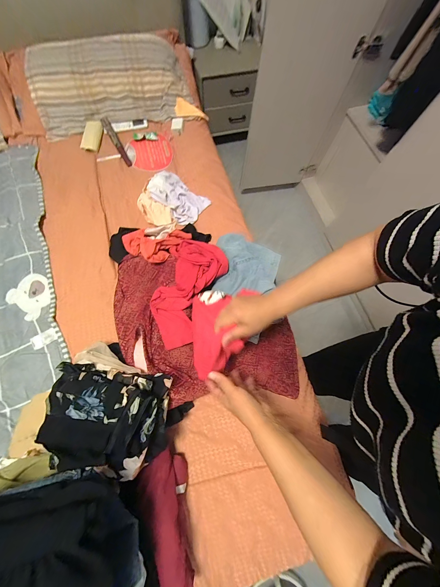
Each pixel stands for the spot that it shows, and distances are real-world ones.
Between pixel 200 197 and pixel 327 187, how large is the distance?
3.374 ft

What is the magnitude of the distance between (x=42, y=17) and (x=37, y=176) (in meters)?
1.115

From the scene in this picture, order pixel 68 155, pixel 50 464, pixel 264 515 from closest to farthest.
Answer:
pixel 50 464
pixel 264 515
pixel 68 155

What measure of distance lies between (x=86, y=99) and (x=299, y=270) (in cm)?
133.2

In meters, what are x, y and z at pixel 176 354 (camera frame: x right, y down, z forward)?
(-0.121, 0.169, 0.616)

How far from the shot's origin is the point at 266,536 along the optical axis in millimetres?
573

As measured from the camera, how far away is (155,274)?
67.4cm

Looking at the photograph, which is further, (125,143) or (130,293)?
(125,143)

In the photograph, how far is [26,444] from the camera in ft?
1.768

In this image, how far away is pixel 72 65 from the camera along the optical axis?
3.271 feet

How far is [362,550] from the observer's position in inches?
9.81

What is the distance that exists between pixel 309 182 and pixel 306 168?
0.092m

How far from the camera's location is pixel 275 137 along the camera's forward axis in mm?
1334

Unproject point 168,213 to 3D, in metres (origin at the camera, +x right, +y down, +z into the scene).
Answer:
(-0.196, -0.306, 0.855)

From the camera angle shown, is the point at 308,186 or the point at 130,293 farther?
the point at 308,186

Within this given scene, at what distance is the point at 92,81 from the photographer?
987 millimetres

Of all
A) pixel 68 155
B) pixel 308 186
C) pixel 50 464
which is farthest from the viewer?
pixel 308 186

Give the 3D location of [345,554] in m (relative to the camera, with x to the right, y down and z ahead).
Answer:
(0.140, 0.292, 0.248)

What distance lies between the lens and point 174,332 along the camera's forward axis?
61.8 centimetres

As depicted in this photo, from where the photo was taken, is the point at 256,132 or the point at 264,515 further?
the point at 256,132

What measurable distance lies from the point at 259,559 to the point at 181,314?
2.192 feet

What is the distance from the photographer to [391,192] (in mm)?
996

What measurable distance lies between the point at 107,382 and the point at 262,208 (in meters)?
1.426
